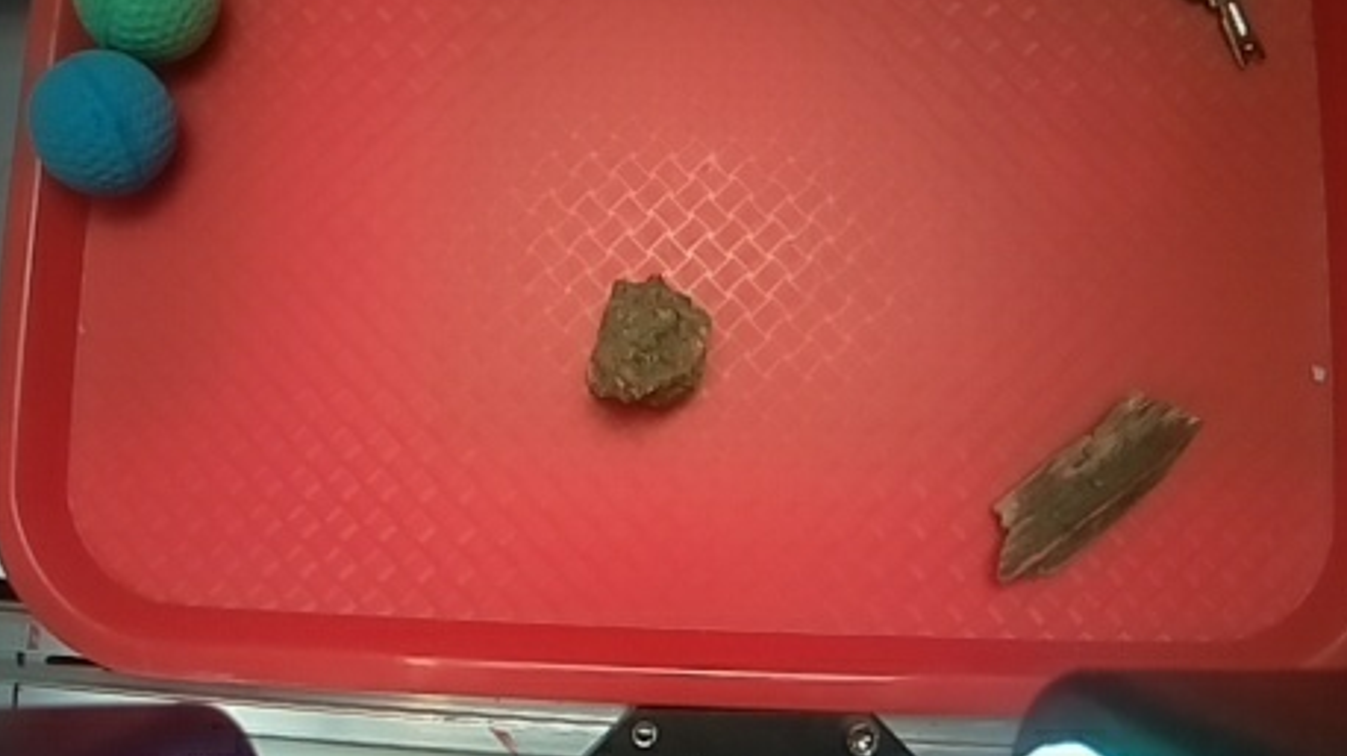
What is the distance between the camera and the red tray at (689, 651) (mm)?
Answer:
roughly 276 millimetres
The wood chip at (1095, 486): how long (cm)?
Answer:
roughly 6.9 centimetres
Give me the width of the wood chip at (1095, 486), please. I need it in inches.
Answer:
roughly 1.1 inches
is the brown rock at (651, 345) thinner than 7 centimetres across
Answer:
yes
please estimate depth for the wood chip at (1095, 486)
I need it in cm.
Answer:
roughly 27.7 centimetres
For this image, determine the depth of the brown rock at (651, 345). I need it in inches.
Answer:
roughly 11.1 inches
